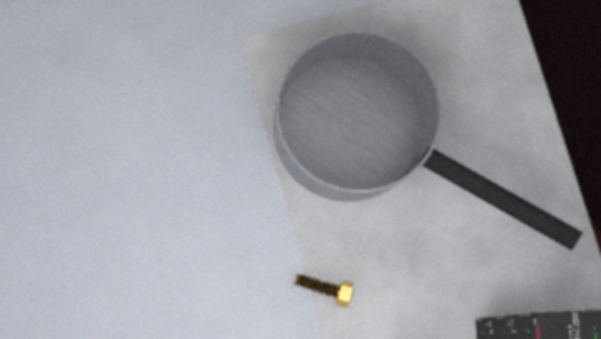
Query: From this vantage point, how far off is the spot at pixel [465, 176]?
Options: 116 cm | 169 cm
Result: 116 cm
Query: Depth reading at the pot near [377, 127]?
Options: 195 cm | 127 cm
Result: 127 cm
Query: Tell me the distance from the viewpoint to the bolt near [327, 288].
Options: 76 cm | 122 cm
Result: 122 cm
